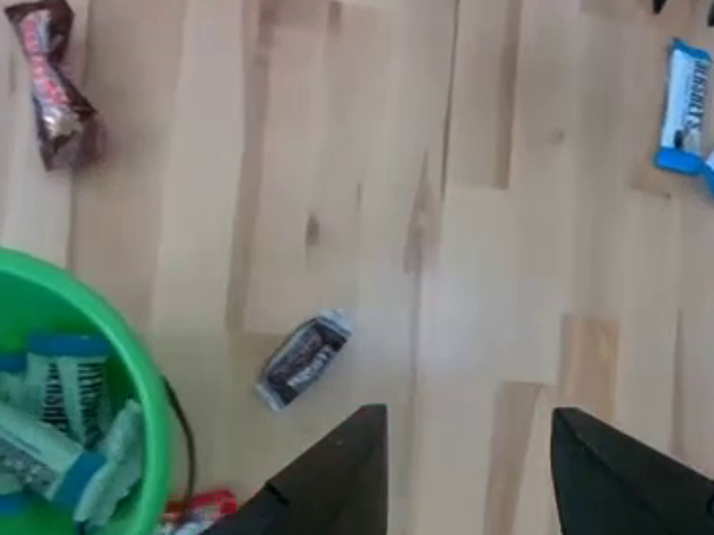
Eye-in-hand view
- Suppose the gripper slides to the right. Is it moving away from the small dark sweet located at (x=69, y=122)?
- Yes
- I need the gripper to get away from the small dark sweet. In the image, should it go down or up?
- Down
